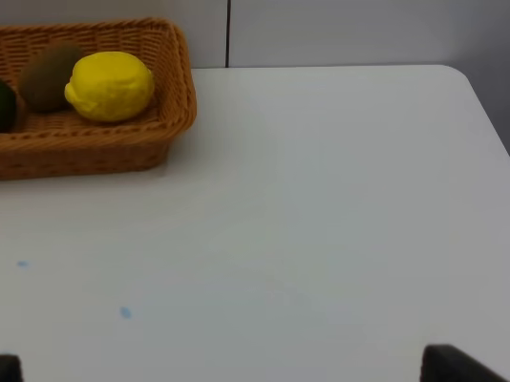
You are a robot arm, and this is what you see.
Question: Is the orange basket near [58, 143] neither left of the centre nor in the exact middle of the photo?
Answer: no

Question: Suppose two copies of the lemon slid sideways at the same speed in opposite directions. Which way, left or right, is the one that exits the photo first going?
Answer: left

